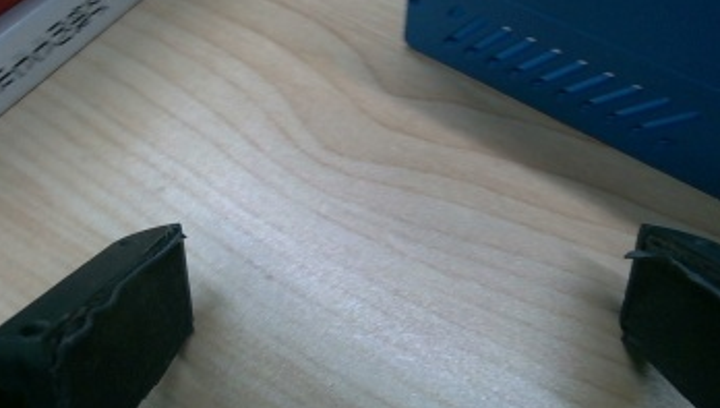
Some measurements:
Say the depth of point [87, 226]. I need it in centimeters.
10.8 centimeters.
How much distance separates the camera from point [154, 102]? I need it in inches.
4.9 inches.
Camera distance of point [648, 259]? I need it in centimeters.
7.4 centimeters.
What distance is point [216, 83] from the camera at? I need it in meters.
0.128 meters.
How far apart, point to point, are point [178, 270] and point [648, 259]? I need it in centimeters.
8.0 centimeters.
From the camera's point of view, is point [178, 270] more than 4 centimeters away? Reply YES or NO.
YES.
